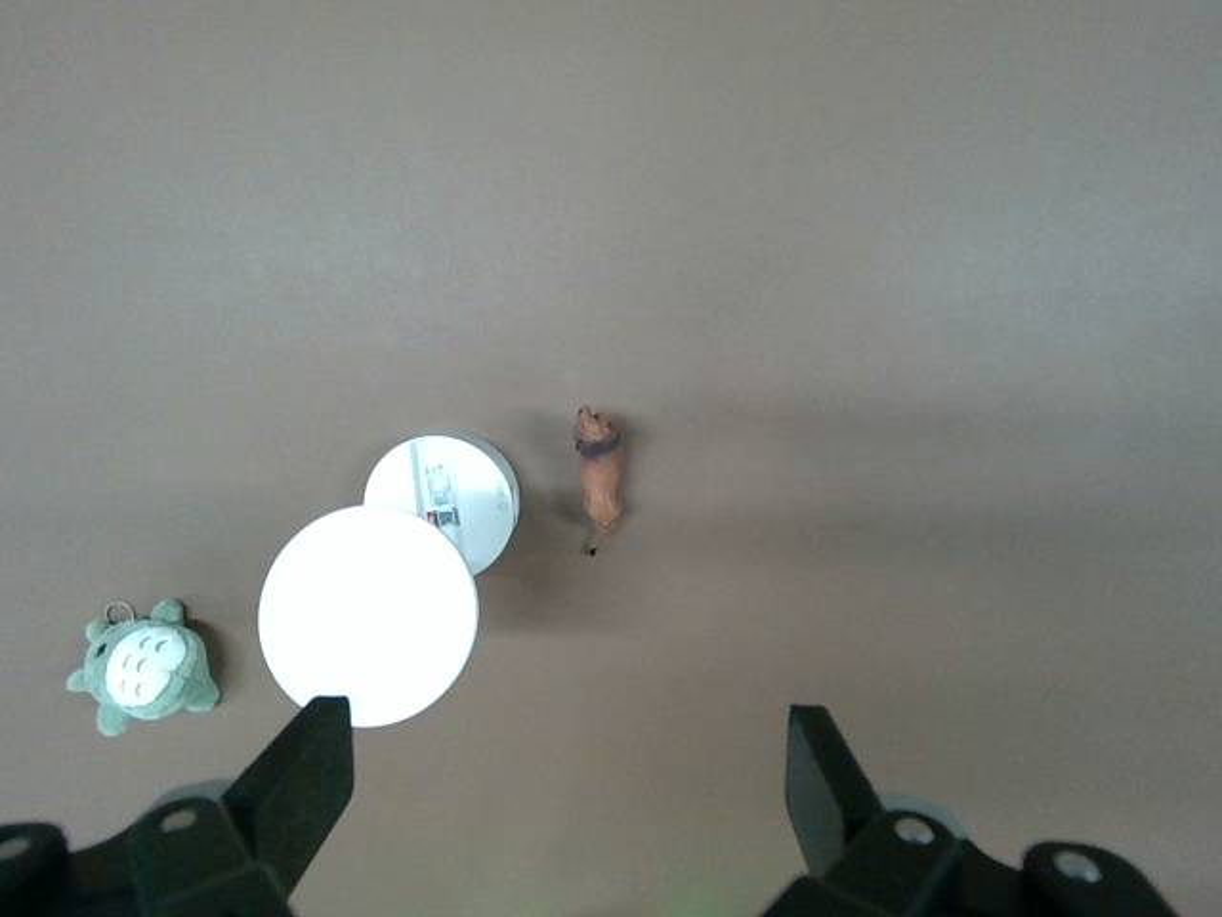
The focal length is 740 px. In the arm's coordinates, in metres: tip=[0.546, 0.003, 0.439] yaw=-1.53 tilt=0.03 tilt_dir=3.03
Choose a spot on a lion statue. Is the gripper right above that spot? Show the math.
Lion statue: pixel (602, 480)
Going straight down, the gripper lands at: (606, 486)
Gap right in the image ≈ -0.003 m
Gap up in the image ≈ 0.005 m
Image right, in the arm's axes = (cos(yaw), sin(yaw)) = (cos(-1.53), sin(-1.53)) = (0.041, -0.999)
Image up, in the arm's axes = (-sin(yaw), cos(yaw)) = (0.999, 0.041)
Move = gap right × image right + gap up × image up = -0.003 × (0.041, -0.999) + 0.005 × (0.999, 0.041) = (0.005, 0.003) m
Target = tip + move = (0.546, 0.003) + (0.005, 0.003) = (0.551, 0.006) m
Distance to move = √(0.005² + 0.003²) = 0.006 m
Lined up (within 0.02 m)? 0.006 < 0.02, so yes
